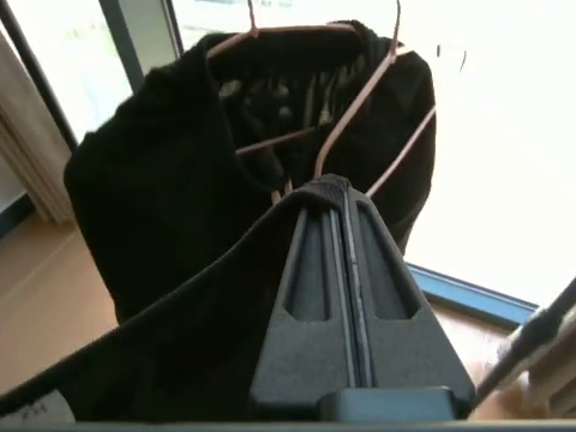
The real-world distance between point [515, 271] and point [487, 301] is approximately 0.147m.
Point [484, 139] sits 0.973m from the camera.
The camera sees point [515, 271] at a depth of 1.257m.
With point [546, 27] set to zero depth, point [499, 405] sits at 0.453m.
Point [499, 405] and point [546, 27] are 1.066m apart.
The distance between the camera and point [450, 108] comes out to 0.959m.
By my estimate, point [190, 87] is 0.384m from the camera.
Point [487, 301] sits 1.329m from the camera.
